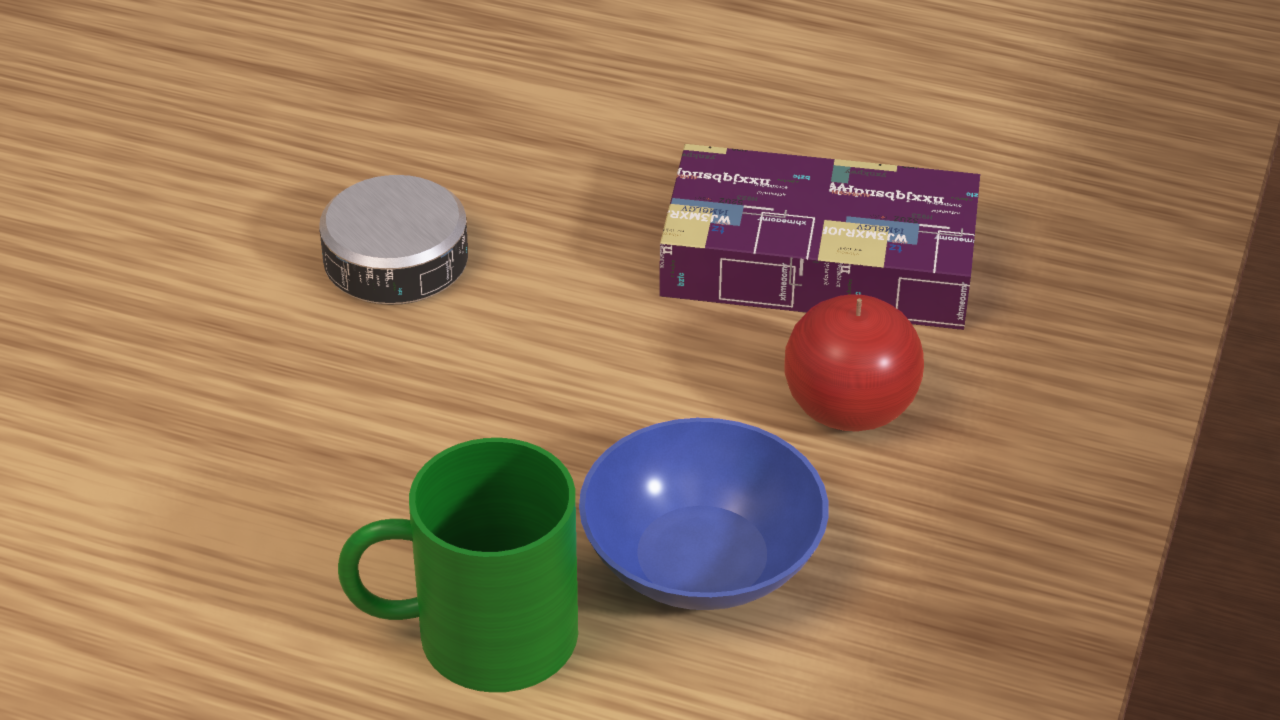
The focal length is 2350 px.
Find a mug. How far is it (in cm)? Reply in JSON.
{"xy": [477, 594], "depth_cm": 110.0}
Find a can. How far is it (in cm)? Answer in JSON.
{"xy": [394, 239], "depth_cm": 134.8}
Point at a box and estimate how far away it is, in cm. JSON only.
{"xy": [819, 233], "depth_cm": 134.4}
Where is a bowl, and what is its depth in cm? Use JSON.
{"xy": [703, 512], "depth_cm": 123.2}
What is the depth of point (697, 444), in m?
1.235
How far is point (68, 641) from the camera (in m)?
1.170
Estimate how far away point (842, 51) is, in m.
1.549
